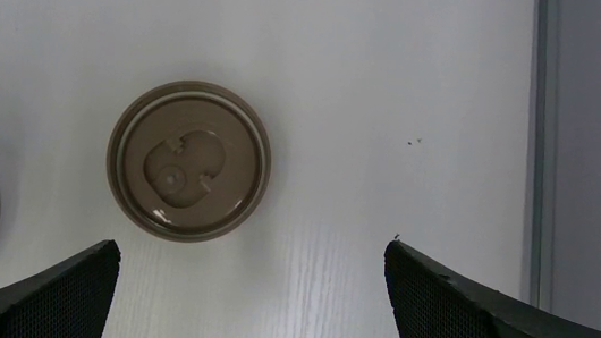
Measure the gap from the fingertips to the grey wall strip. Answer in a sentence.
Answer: Distance from the claw tips to the grey wall strip is estimated at 12.0 inches.
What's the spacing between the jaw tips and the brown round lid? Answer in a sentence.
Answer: The straight-line distance between the gripper tips and the brown round lid is 7.6 inches.
